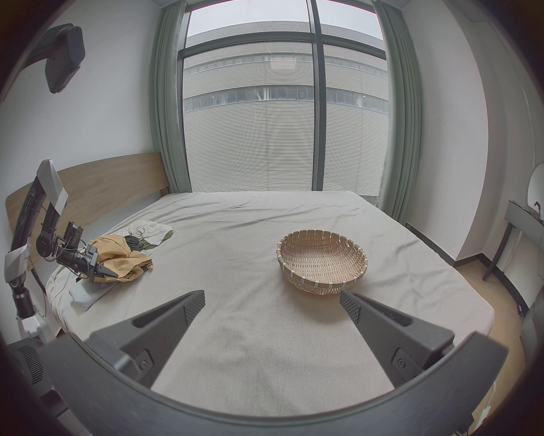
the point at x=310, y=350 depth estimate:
23.2cm
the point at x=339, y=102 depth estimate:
106.3cm
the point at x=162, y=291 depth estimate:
36.4cm
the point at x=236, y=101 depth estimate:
118.5cm
